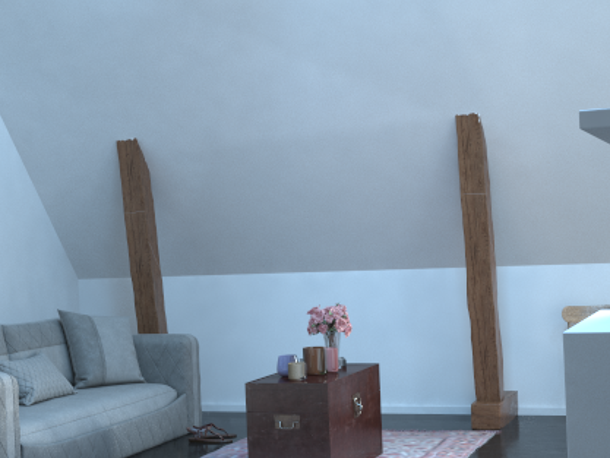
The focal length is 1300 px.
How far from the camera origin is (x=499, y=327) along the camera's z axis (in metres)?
7.93

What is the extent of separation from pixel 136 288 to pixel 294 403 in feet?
8.34

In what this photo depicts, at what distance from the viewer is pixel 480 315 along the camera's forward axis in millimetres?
7815

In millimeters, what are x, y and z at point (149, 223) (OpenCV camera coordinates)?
(-1016, -38, 8455)

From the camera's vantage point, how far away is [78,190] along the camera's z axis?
28.7 ft

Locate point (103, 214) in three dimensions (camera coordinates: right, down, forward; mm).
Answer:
(-1388, -101, 8860)

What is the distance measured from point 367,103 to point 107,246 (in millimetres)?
2369

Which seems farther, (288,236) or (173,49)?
(288,236)

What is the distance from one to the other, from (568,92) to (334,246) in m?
1.96

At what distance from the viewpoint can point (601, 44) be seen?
23.4 ft

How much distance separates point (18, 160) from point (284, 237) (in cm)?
186

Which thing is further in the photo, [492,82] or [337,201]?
[337,201]

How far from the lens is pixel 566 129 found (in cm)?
756

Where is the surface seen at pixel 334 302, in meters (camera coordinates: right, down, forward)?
(0.19, 0.49, 8.73)

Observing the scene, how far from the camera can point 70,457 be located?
259 inches

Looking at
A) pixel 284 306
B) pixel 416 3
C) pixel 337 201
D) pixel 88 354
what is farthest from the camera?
pixel 284 306

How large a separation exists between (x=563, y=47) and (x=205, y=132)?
229cm

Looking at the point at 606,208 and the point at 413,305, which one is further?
the point at 413,305

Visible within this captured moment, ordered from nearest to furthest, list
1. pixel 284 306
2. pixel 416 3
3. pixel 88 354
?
1. pixel 416 3
2. pixel 88 354
3. pixel 284 306

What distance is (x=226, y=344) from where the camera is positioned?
8.99 metres

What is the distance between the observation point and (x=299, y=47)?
299 inches

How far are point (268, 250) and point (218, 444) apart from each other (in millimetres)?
1639

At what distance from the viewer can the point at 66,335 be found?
25.6 ft
